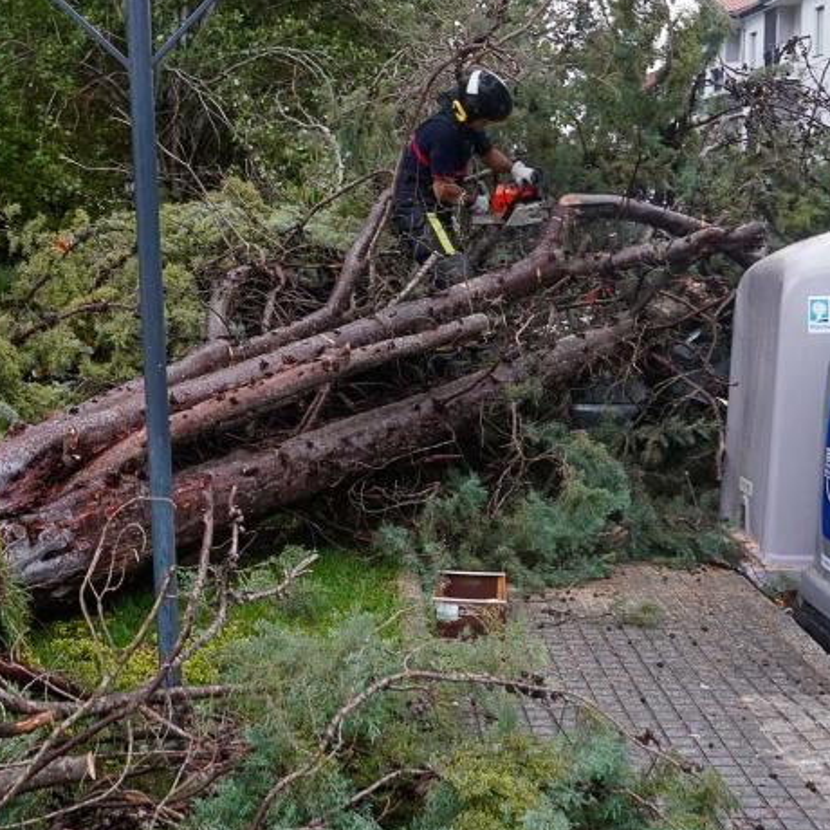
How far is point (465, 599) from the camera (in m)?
5.988
